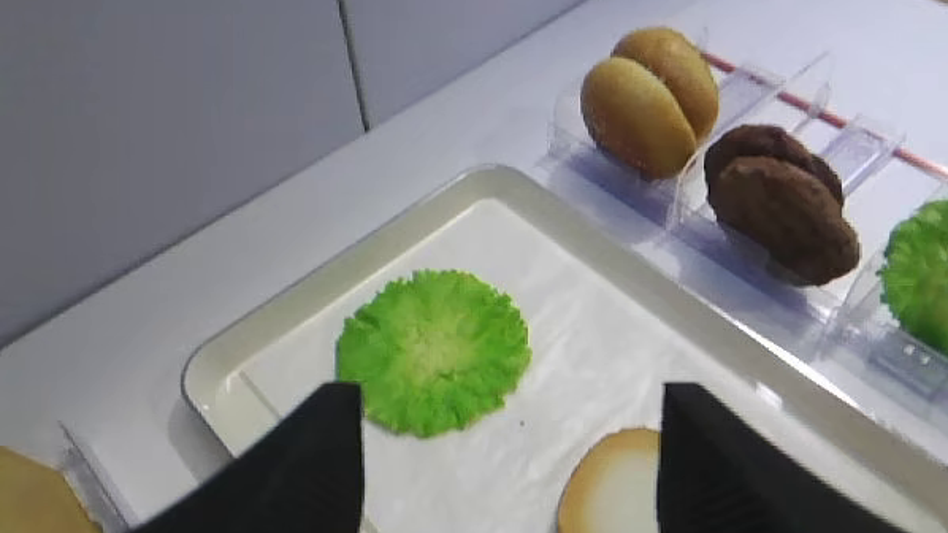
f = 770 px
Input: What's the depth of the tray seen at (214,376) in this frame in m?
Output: 0.460
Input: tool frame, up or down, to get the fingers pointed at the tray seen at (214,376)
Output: down
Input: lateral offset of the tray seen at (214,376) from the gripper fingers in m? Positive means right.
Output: -0.171
